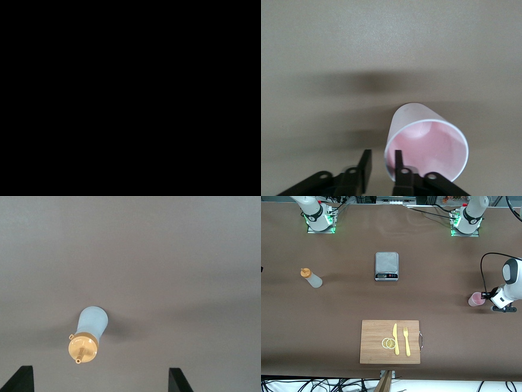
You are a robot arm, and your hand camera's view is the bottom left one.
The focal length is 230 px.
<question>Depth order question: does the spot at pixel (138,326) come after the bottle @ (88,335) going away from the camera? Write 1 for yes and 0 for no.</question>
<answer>1</answer>
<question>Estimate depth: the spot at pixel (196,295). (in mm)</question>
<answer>Approx. 561mm</answer>
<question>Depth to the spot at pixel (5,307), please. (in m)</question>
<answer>Approx. 0.559m</answer>
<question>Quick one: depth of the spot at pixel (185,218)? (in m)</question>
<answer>Approx. 0.516m</answer>
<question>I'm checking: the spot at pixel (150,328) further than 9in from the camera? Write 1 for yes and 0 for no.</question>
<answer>1</answer>
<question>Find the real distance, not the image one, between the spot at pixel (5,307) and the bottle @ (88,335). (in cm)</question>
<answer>Approx. 27.5cm</answer>
